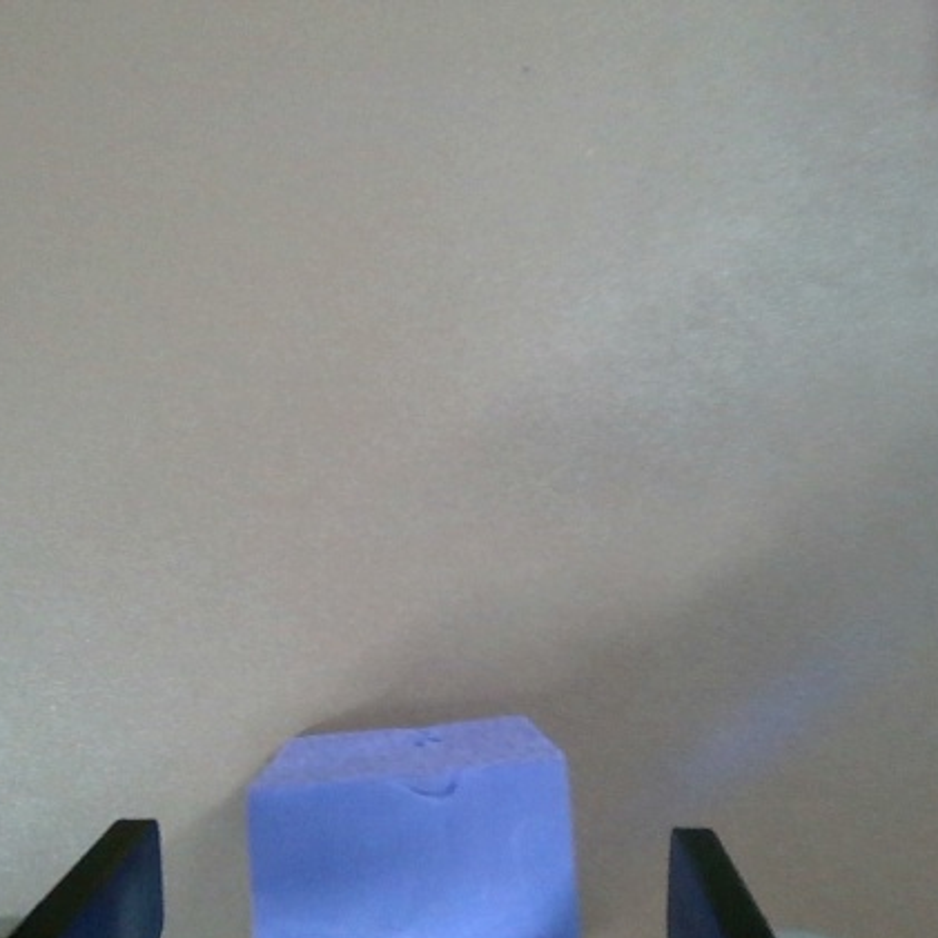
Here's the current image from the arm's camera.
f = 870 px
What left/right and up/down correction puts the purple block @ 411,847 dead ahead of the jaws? Left by 0 mm, up by 8 mm
